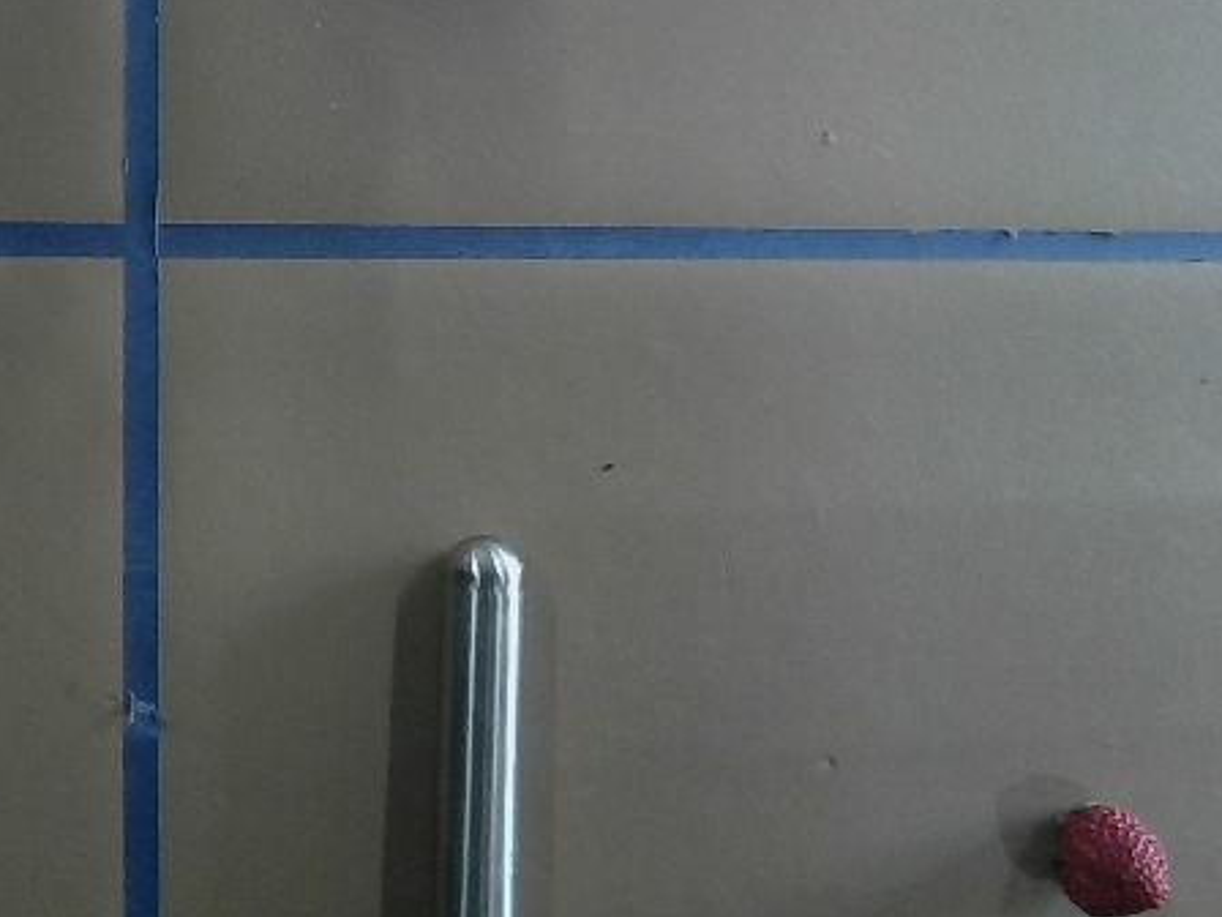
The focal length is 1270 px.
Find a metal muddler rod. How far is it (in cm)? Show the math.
Location: (481, 686)
Edge pixels: (444, 740), (515, 741)
Size in the image = √((515 - 444)² + (741 - 740)²) = 71 px
True size ≈ 2.0 cm
Distance from the camera = focal length × true size / size in the image = 1270 × 2.0 / 71 = 35.8 cm
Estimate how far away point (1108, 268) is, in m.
0.401
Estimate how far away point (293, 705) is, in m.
0.364
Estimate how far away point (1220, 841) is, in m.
0.404
